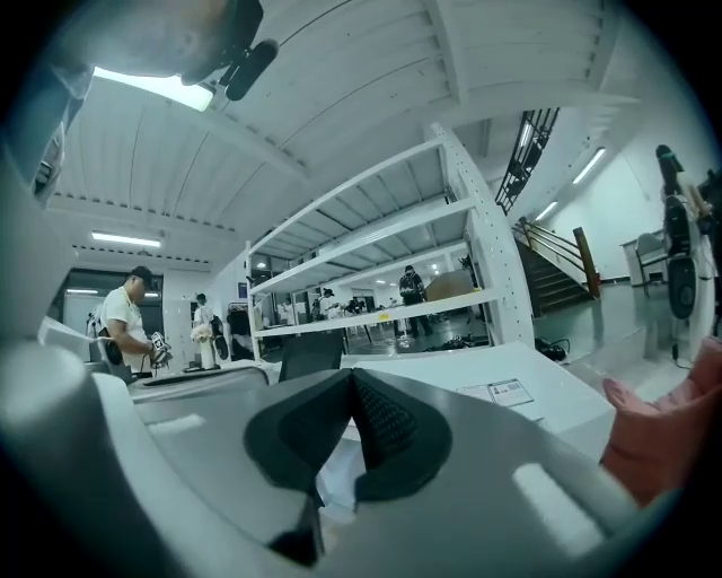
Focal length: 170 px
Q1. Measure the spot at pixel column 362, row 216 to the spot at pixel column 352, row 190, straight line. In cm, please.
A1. 38 centimetres

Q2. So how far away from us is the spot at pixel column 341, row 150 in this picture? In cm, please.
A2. 172 centimetres

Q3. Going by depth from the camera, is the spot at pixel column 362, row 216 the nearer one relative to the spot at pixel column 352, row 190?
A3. no

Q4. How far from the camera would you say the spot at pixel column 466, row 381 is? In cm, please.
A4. 24 centimetres

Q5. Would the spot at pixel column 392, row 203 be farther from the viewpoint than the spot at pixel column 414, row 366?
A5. yes

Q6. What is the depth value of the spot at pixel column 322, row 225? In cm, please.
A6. 146 centimetres

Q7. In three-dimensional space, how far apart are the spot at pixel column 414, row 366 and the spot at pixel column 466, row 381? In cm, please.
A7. 15 centimetres

